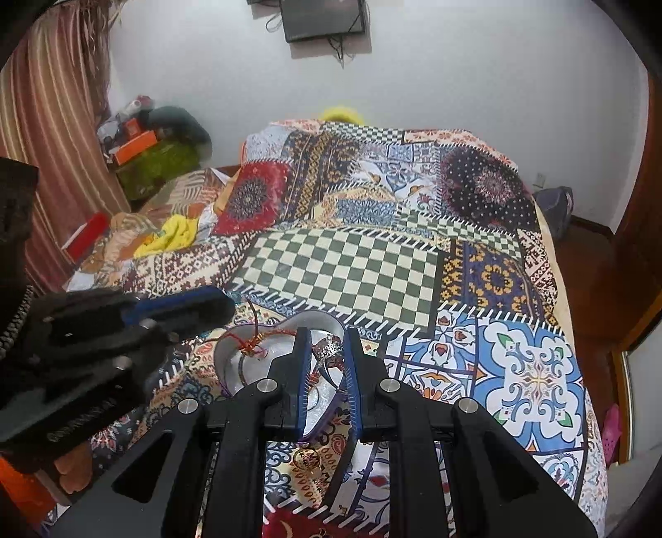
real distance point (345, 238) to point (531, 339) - 0.225 meters.
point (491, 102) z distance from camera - 0.860 meters.
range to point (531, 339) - 0.178 meters.
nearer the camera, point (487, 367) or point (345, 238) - Point (487, 367).
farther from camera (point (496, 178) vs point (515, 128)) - Point (515, 128).
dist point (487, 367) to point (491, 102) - 1.375 meters.
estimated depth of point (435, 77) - 0.883 meters.
